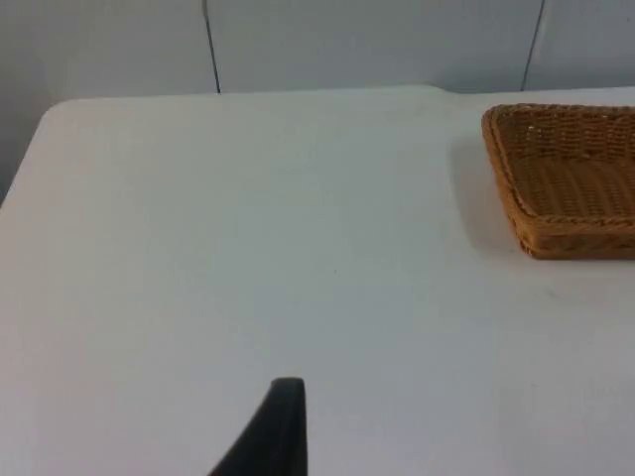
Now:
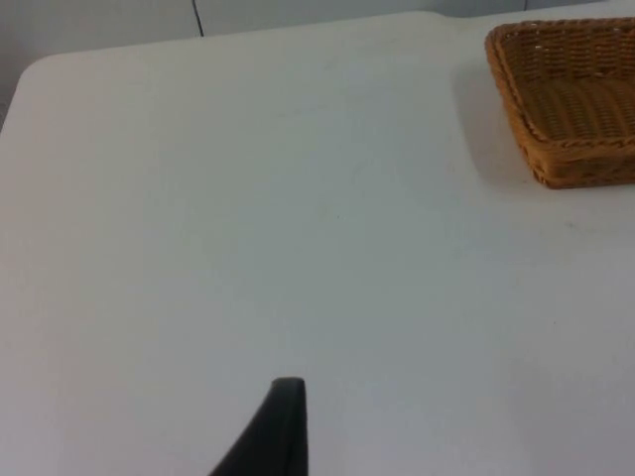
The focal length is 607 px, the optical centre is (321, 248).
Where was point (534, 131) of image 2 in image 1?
[522, 205]
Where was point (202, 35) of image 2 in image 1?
[219, 91]
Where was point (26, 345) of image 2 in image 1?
[29, 373]
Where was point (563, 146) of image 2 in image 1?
[548, 221]
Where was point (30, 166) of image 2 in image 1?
[46, 201]
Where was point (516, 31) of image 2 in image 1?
[511, 112]
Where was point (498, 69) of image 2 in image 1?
[492, 146]
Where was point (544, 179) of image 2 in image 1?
[529, 250]
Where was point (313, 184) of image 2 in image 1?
[313, 238]
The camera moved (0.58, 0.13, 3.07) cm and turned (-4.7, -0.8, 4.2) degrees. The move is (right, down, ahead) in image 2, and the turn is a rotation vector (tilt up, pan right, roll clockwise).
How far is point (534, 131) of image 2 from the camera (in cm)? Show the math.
Same point in image 1: (522, 205)
Lens distortion: small
Without the rotation = (522, 205) rotated by (4.7, 0.8, -4.2) degrees = (528, 139)
Shift in y = 139 − 131 = 8 px, too small to triangulate
Depth ≈ 50.9 cm
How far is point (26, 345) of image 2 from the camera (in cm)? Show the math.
Same point in image 1: (29, 373)
Lens distortion: small
Without the rotation = (29, 373) rotated by (4.7, 0.8, -4.2) degrees = (51, 341)
Shift in x = 51 − 26 = 25 px
Pixels from centre = 51 − 321 = -270 px
Depth = (focal length × move right − pixels from centre × move ahead) ÷ shift = (607 × 0.58 − (-270) × 3.07) ÷ 25 = (352.06 − (-828.9)) ÷ 25 = 1180.96 ÷ 25 = 47.2 cm
